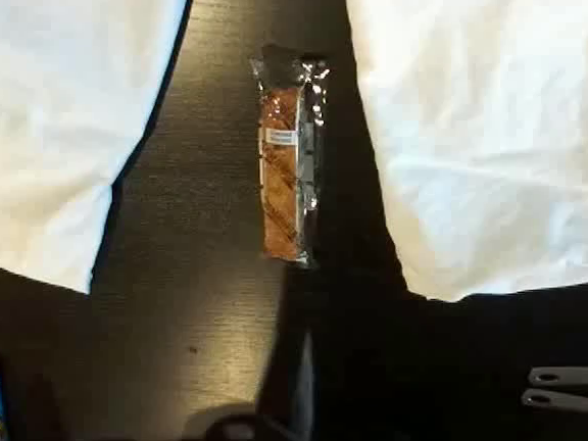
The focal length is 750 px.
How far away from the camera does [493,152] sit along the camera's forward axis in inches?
19.54

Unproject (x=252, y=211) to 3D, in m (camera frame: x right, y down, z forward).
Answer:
(-0.030, -0.006, 0.570)

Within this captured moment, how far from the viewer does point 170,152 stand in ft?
1.84

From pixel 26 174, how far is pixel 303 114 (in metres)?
0.21

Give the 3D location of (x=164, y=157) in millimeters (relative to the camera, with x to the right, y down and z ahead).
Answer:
(-93, -45, 564)

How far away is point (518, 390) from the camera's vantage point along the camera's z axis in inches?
23.53

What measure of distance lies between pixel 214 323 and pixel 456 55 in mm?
297

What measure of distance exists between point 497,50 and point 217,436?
403mm

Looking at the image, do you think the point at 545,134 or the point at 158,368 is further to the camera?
the point at 158,368

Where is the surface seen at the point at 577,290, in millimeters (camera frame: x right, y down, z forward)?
(213, 52, 542)

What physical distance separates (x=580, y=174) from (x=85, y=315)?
1.368 feet

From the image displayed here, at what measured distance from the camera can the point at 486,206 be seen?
51.5cm

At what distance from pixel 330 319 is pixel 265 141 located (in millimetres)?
161

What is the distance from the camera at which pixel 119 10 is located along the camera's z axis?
50.2 centimetres

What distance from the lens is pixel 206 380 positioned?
0.66m

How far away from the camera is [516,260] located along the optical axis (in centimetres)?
52.6

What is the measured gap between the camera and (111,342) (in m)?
0.66

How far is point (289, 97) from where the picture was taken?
0.51m

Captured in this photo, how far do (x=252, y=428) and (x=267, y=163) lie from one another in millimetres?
425
